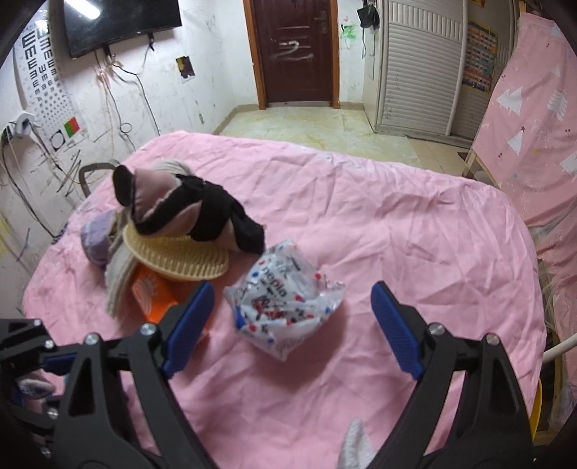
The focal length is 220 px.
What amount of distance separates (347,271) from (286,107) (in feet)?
8.332

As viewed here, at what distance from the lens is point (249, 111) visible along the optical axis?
2.305 metres

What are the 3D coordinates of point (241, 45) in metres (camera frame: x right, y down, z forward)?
(-0.538, -1.913, 1.710)

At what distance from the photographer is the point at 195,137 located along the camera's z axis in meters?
0.285

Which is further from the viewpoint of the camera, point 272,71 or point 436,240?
point 272,71

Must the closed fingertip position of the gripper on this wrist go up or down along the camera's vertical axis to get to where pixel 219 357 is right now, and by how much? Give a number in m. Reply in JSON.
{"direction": "down", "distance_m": 0.041}

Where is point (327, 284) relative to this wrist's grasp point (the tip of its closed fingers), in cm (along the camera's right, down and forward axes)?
(2.0, -0.2, 0.1)

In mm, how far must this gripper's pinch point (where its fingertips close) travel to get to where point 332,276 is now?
28

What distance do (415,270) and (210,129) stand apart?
210.5 cm

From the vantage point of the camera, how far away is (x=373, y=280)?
0.136 m

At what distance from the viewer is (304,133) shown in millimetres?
1814

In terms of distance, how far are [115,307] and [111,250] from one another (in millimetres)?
56

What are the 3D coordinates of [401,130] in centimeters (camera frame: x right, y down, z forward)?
(98.0, -87.4, 168.9)

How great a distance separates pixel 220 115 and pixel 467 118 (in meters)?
2.465

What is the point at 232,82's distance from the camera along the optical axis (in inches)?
81.30

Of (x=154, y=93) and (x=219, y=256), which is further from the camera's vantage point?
(x=154, y=93)

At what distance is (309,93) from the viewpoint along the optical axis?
2.139 metres

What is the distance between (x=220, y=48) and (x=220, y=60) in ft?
0.503

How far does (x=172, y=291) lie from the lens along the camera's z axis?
138 mm

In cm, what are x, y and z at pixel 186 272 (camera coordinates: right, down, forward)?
(-6.3, 2.7, 12.0)

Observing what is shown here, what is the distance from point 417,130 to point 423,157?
0.343 metres

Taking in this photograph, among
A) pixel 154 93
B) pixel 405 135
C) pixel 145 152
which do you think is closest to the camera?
pixel 145 152

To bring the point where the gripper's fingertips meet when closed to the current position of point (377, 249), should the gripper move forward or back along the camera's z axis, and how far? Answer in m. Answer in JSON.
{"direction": "forward", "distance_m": 0.020}

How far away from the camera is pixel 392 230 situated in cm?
15.9

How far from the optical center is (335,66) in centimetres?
181.3

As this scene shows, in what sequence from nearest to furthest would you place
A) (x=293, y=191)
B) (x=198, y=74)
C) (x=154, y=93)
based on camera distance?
(x=293, y=191)
(x=154, y=93)
(x=198, y=74)
